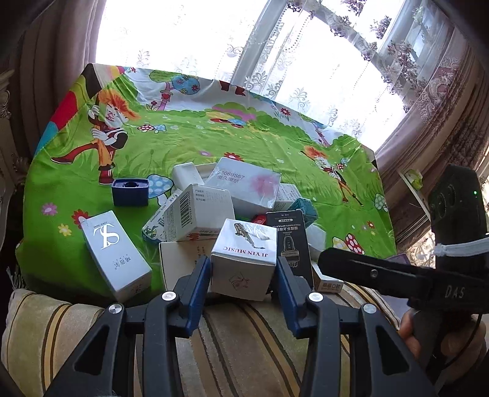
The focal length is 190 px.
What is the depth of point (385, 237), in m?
0.414
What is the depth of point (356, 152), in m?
0.567
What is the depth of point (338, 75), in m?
0.586
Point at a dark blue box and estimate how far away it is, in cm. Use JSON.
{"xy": [130, 192], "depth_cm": 19.9}
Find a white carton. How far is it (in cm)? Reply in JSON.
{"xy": [243, 258], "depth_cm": 10.8}
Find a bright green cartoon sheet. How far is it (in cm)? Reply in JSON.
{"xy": [121, 122], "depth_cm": 31.3}
